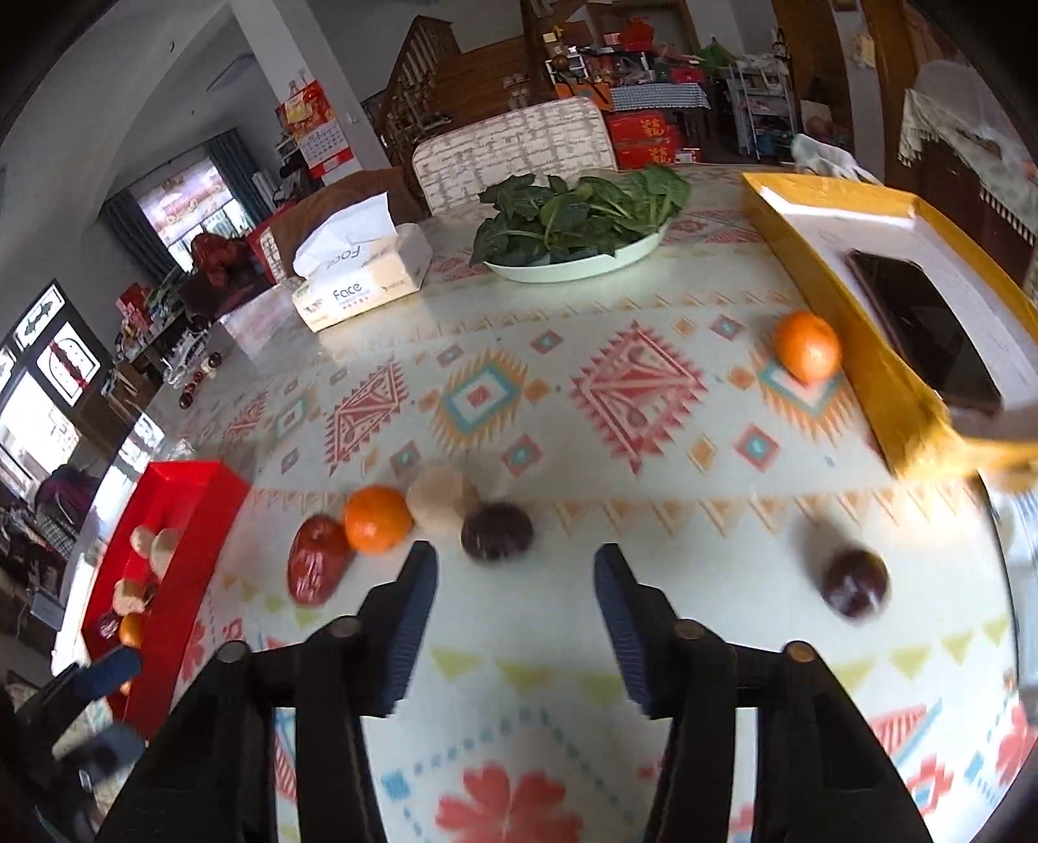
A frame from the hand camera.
- The dark round fruit at <495, 531> is fixed in place; which horizontal direction should the wrinkled dark red fruit at <322, 554> be shifted to reach it?
- Right.
- Which direction, right or left, gets the tissue box at <329, 297> over to the dark round fruit at <495, 531>?
- Right.
- To be at the tissue box at <329, 297>, must the dark round fruit at <495, 531> go farther from the camera or closer to it?
- Farther.
- Picture-wise, does getting the wrinkled dark red fruit at <322, 554> to the tissue box at <329, 297> require moving it down or up?
- Up.
